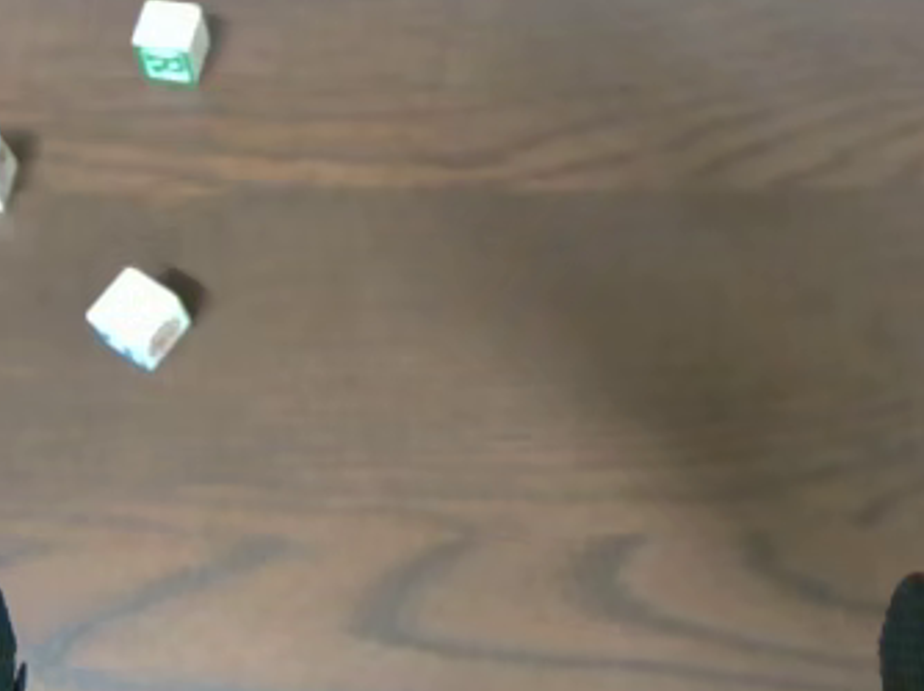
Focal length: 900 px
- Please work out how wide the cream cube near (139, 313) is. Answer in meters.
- 0.037 m
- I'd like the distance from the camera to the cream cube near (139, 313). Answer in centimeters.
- 40.4 cm
